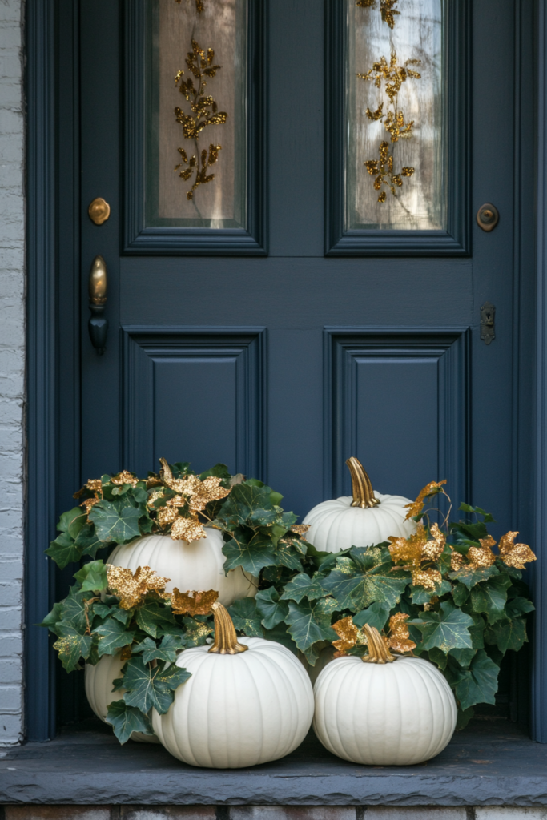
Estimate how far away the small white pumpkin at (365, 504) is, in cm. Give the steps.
Opposite edges: (349, 470), (417, 524)
True size ≈ 17.1 cm
Size in pixels = √((417 − 349)² + (524 − 470)²) = 87 px
Focal length ≈ 1890 px
Distance from the camera = focal length × true size ÷ size in pixels = 1890 × 17.1 ÷ 87 = 371.5 cm
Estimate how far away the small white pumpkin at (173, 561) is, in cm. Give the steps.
Opposite edges: (111, 551), (257, 589)
True size ≈ 29.2 cm
Size in pixels = √((257 − 111)² + (589 − 551)²) = 151 px
Distance from the camera = focal length × true size ÷ size in pixels = 1890 × 29.2 ÷ 151 = 365.5 cm
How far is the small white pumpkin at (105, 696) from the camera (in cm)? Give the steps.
Opposite edges: (103, 655), (141, 742)
True size ≈ 18.4 cm
Size in pixels = √((141 − 103)² + (742 − 655)²) = 95 px
Distance from the camera = focal length × true size ÷ size in pixels = 1890 × 18.4 ÷ 95 = 366.1 cm
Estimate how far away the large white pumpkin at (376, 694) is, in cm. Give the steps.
Opposite edges: (313, 694), (453, 694)
True size ≈ 26.3 cm
Size in pixels = 453 − 313 = 140 px
Distance from the camera = focal length × true size ÷ size in pixels = 1890 × 26.3 ÷ 140 = 355.1 cm
